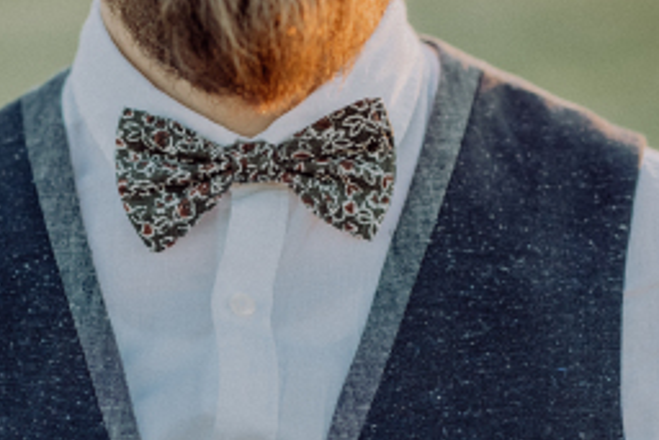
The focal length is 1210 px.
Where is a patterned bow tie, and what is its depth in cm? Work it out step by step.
Position in the image: (297, 163)
Endpoints: (119, 178), (395, 163)
Apparent size = sqrt((395 - 119)^2 + (178 - 163)^2) = 276 px
True size ≈ 12.2 cm
Distance from the camera = focal length * true size / apparent size = 1210 * 12.2 / 276 = 53.5 cm
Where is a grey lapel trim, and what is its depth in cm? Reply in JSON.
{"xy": [377, 340], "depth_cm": 51.7}
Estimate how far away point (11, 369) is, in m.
0.518
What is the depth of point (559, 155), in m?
0.553
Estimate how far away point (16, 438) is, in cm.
50.8
